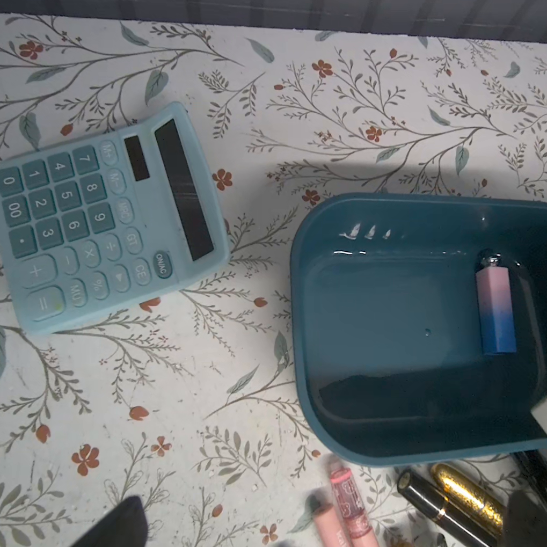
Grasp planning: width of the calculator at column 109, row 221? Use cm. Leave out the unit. 14.7
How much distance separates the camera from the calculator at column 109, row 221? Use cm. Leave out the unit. 24.7
